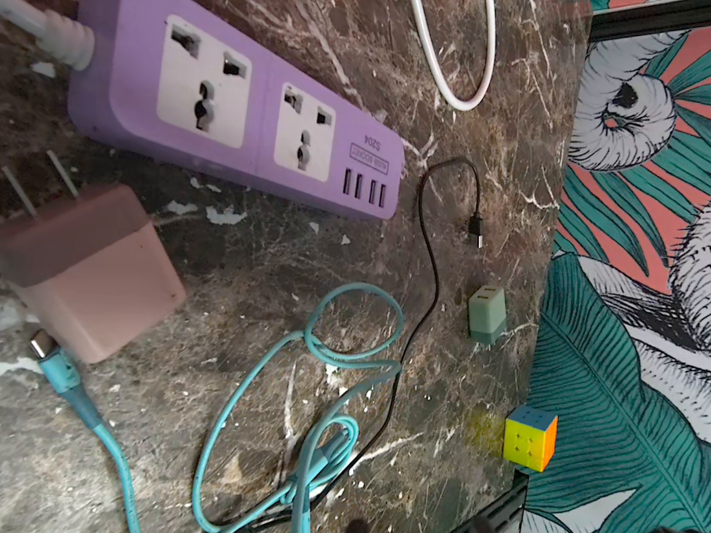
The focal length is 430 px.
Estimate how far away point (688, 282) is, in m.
0.650
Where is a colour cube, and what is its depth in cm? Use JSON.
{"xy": [528, 437], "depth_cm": 58.1}
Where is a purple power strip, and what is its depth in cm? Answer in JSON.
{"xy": [236, 99], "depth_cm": 17.1}
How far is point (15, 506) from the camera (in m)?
0.154
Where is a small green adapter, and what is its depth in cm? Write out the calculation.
Pixel: (486, 313)
Edges: (487, 285), (487, 344)
Size in the image = 344 - 285 = 59 px
Real size ≈ 5.8 cm
Depth = focal length * real size / size in the image = 430 * 5.8 / 59 = 42.3 cm
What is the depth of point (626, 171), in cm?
71.8
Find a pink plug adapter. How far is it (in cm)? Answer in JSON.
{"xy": [90, 268], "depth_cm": 14.1}
